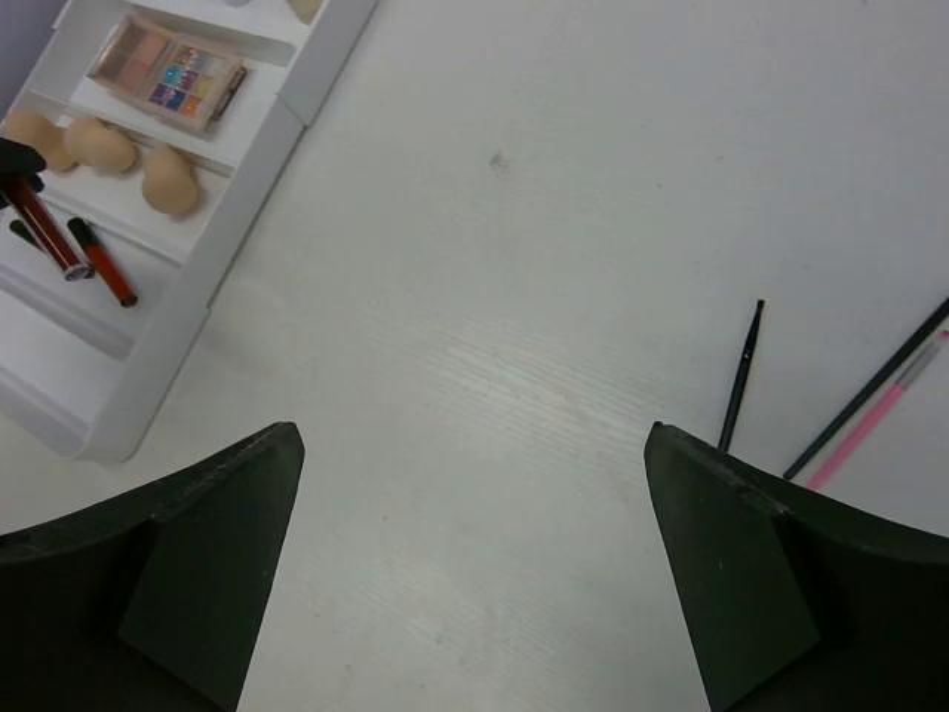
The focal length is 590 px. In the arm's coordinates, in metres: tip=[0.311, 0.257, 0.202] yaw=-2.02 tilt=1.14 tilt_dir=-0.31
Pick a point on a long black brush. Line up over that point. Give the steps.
Long black brush: pixel (875, 383)
Spot straight below the gripper: (571, 478)
Gap right in the image ≈ 0.160 m
Gap up in the image ≈ 0.045 m
Image right, in the arm's axes = (cos(yaw), sin(yaw)) = (cos(-2.02), sin(-2.02)) = (-0.434, -0.901)
Image up, in the arm's axes = (-sin(yaw), cos(yaw)) = (0.901, -0.434)
Move = gap right × image right + gap up × image up = 0.160 × (-0.434, -0.901) + 0.045 × (0.901, -0.434) = (-0.029, -0.164) m
Target = tip + move = (0.311, 0.257) + (-0.029, -0.164) = (0.282, 0.093) m
Distance to move = √((-0.029)² + (-0.164)²) = 0.167 m
Lined up before the move (within 0.02 m)? 0.167 ≥ 0.02, so no
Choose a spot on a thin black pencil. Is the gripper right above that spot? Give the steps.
Thin black pencil: pixel (742, 378)
Spot straight below the gripper: (571, 478)
Gap right in the image ≈ 0.096 m
Gap up in the image ≈ 0.052 m
Image right, in the arm's axes = (cos(yaw), sin(yaw)) = (cos(-2.02), sin(-2.02)) = (-0.434, -0.901)
Image up, in the arm's axes = (-sin(yaw), cos(yaw)) = (0.901, -0.434)
Move = gap right × image right + gap up × image up = 0.096 × (-0.434, -0.901) + 0.052 × (0.901, -0.434) = (0.005, -0.109) m
Target = tip + move = (0.311, 0.257) + (0.005, -0.109) = (0.316, 0.148) m
Distance to move = √(0.005² + (-0.109)²) = 0.109 m
Lined up (within 0.02 m)? 0.109 ≥ 0.02, so no
